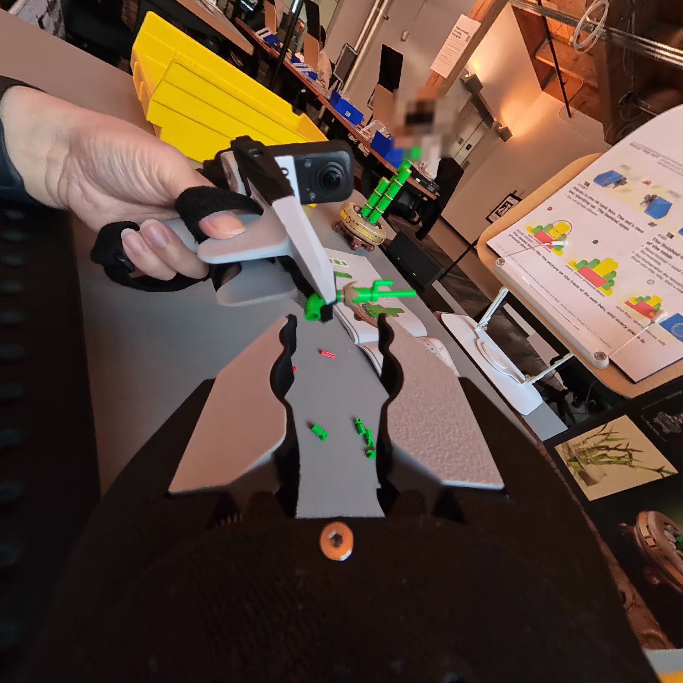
At what distance from the camera does the spot at pixel x=489, y=461 appear?
=> 6.7cm
At what distance from the camera does the spot at pixel x=507, y=406 appear?
=> 46.1cm
At what distance from the camera does the spot at pixel x=365, y=374 appear?
=> 30.9cm
At what distance from the camera does the spot at pixel x=579, y=243 appear?
=> 42.7cm
At what distance from the camera does the spot at pixel x=247, y=492 appear?
=> 6.5cm
